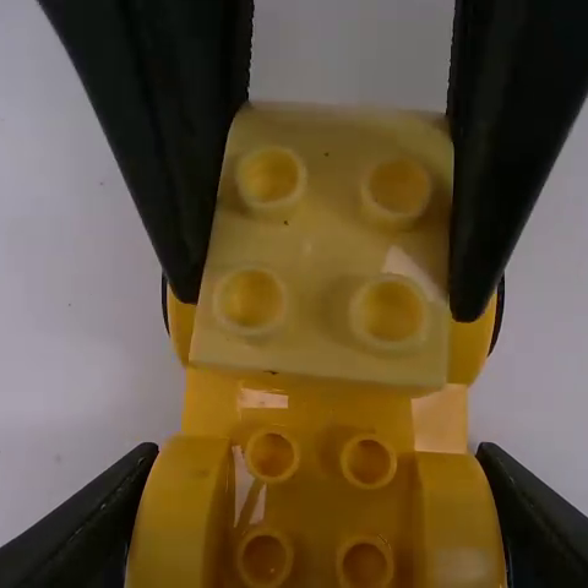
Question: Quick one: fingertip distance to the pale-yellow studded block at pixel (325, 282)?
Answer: 4.7 centimetres.

